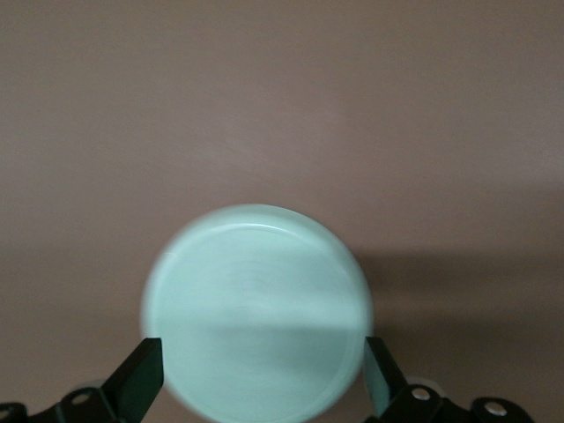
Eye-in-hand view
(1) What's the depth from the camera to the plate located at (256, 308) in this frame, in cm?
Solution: 25.1 cm
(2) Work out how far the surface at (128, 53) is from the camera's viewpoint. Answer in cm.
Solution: 26.9 cm
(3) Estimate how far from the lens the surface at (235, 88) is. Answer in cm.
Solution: 26.2 cm
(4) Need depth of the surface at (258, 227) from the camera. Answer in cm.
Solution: 24.6 cm
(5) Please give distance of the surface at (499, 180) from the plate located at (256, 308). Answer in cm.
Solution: 20.0 cm
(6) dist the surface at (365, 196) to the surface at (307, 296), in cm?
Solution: 8.5 cm
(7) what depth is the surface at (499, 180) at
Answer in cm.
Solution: 24.5 cm
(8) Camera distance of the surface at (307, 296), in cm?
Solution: 24.6 cm
